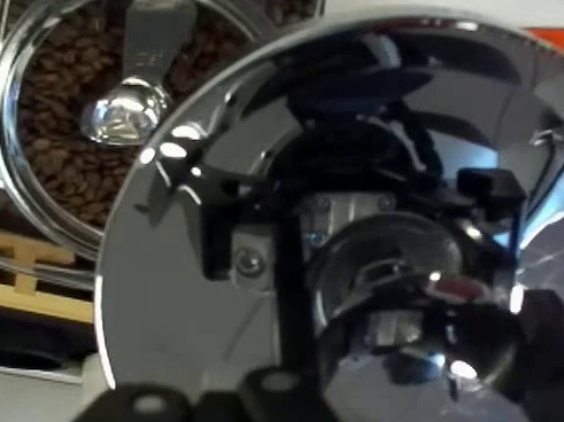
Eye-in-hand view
(1) the depth at the spot at pixel column 56, row 99? Use centimetres. Reply in plain English.
Solution: 33.3 centimeters.
(2) Along the viewing direction, how far away is the spot at pixel column 145, row 287? Use centimetres. Reply in plain English.
Solution: Roughly 18.8 centimeters from the viewpoint.
(3) For the spot at pixel column 184, row 229 and the spot at pixel column 151, row 412, whose distance to the camera is larger? Reply in plain English.
Solution: The spot at pixel column 184, row 229 is further.
(4) whether the spot at pixel column 504, row 356 is farther from the viewer than the spot at pixel column 16, row 234
Write 1 for yes and 0 for no.
Solution: 0
(5) Find the depth of the spot at pixel column 141, row 318. Use centimetres. Reply in plain English.
Solution: I'd estimate 18.8 centimeters.
(6) Please compute the straight-line distance between the spot at pixel column 504, row 356 and the spot at pixel column 184, row 229. Use centimetres. Reply in plain English.
Solution: Roughly 7.4 centimeters in a straight line.
